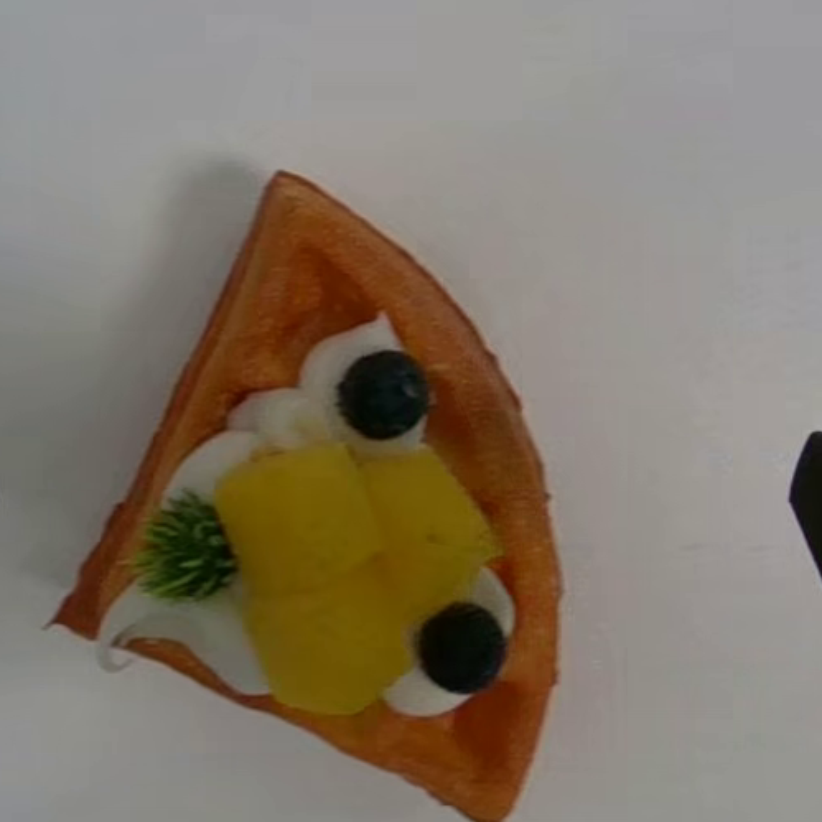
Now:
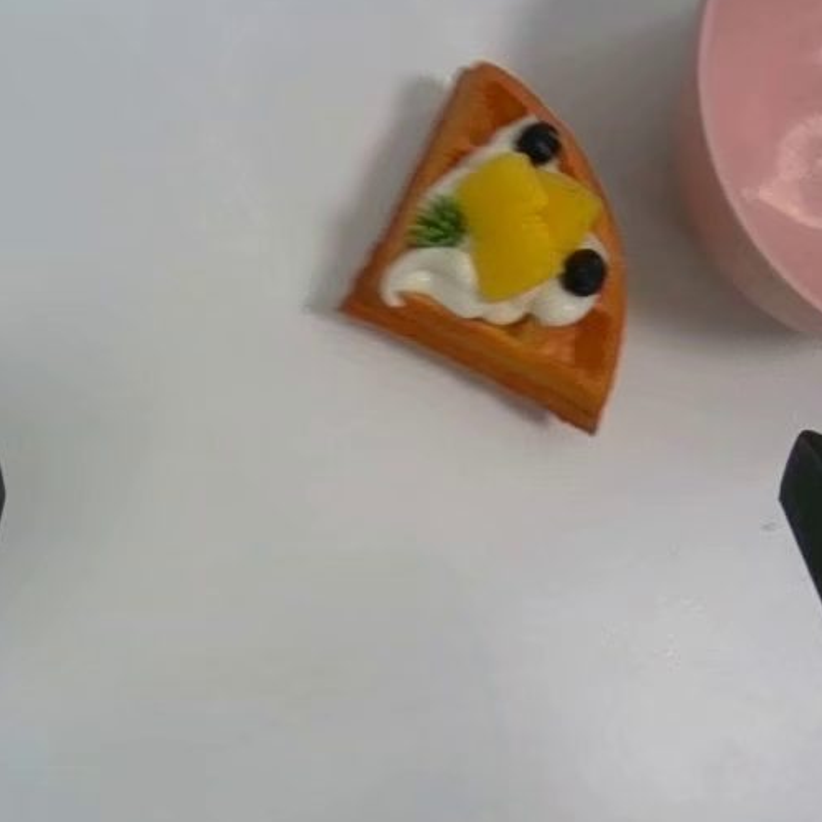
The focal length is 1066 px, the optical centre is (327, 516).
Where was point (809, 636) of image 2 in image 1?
out of view
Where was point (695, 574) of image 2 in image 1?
out of view
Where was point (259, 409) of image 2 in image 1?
out of view
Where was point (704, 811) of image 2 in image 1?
out of view
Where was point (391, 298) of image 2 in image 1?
moved
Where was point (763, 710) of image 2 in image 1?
out of view
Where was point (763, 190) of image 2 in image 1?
out of view
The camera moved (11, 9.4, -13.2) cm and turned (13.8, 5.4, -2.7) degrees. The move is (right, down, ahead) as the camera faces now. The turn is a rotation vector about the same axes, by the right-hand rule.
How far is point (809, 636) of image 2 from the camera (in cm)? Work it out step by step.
Match in image 1: out of view, so can't triangulate
Depth by eye: about 34.4 cm
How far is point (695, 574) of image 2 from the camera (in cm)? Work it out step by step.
Match in image 1: out of view, so can't triangulate
Depth by eye: about 34.2 cm
